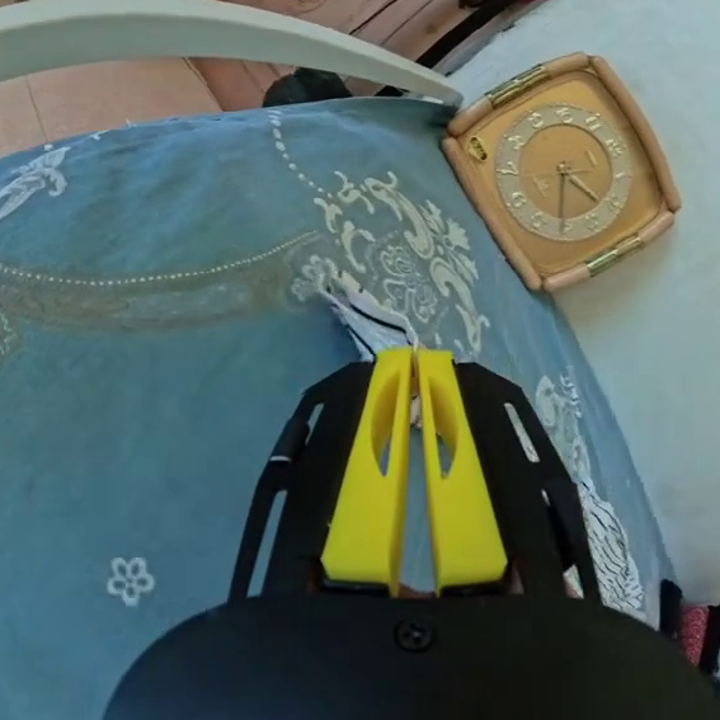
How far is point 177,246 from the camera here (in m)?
0.23

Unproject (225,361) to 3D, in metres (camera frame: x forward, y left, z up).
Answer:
(0.235, 0.091, -0.001)

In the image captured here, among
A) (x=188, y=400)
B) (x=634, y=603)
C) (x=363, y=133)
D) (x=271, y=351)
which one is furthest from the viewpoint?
(x=634, y=603)

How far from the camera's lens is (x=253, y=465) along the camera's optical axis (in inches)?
8.84

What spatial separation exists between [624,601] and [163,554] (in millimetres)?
844

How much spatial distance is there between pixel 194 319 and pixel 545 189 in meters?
0.62

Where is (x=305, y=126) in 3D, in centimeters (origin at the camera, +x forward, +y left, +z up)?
(35.9, 7.0, 26.4)

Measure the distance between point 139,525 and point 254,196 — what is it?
0.853 feet

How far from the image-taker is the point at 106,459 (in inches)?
6.64

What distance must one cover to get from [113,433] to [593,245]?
2.446 feet

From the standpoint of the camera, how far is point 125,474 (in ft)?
0.57

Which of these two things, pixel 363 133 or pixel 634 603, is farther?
pixel 634 603

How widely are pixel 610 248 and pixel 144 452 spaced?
74.6cm

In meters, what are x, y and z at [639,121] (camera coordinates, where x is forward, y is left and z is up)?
(0.413, -0.468, 0.429)

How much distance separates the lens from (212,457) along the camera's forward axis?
0.686ft

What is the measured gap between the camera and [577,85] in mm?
451

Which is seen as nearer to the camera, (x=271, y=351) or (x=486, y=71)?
(x=271, y=351)

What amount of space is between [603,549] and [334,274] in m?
0.67

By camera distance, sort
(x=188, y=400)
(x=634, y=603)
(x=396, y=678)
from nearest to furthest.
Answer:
(x=396, y=678) < (x=188, y=400) < (x=634, y=603)

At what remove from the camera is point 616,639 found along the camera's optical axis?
3.7 centimetres

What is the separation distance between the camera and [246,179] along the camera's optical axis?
0.29 m

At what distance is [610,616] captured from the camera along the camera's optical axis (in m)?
0.04

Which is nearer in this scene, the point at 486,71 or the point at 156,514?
the point at 156,514
